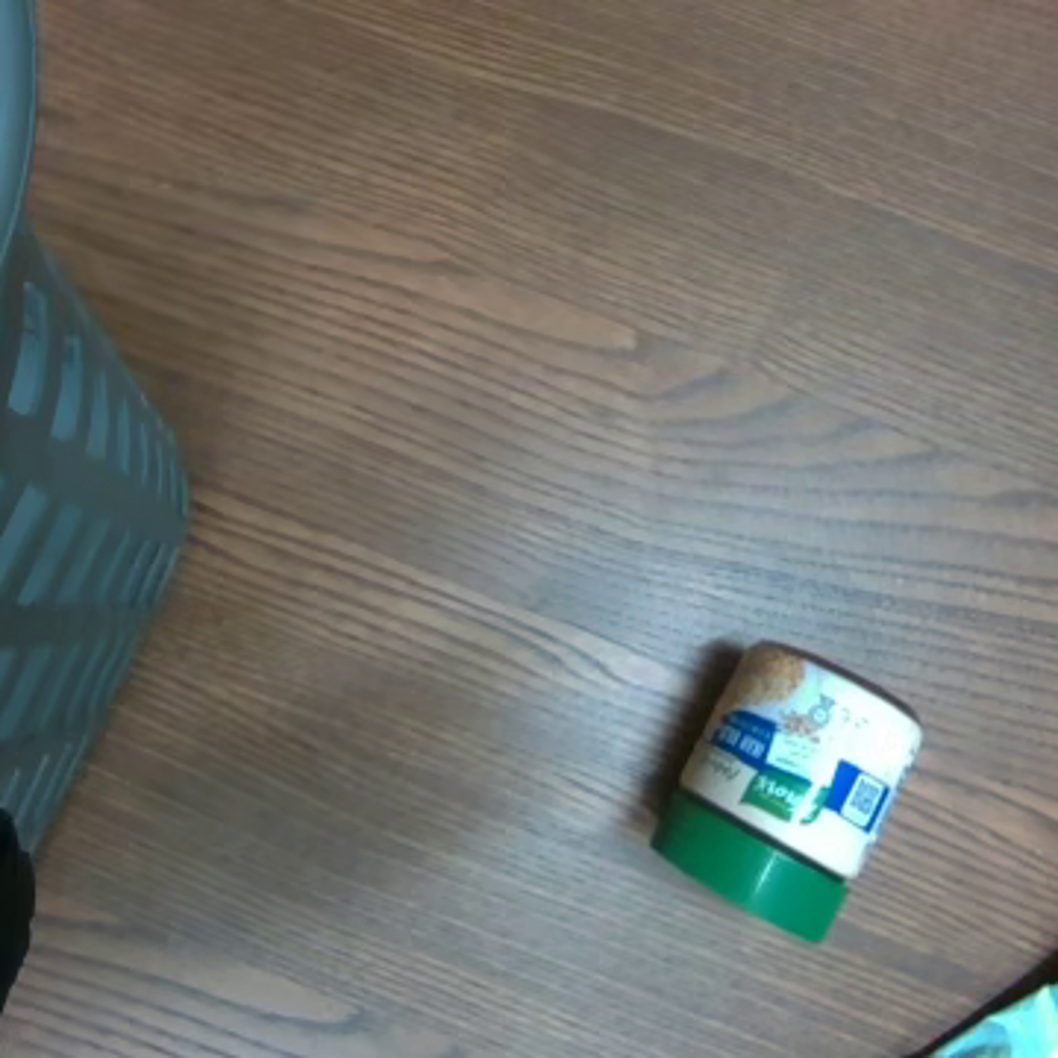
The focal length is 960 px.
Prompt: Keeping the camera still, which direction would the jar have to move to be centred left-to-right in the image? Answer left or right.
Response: left

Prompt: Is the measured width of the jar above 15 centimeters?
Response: no

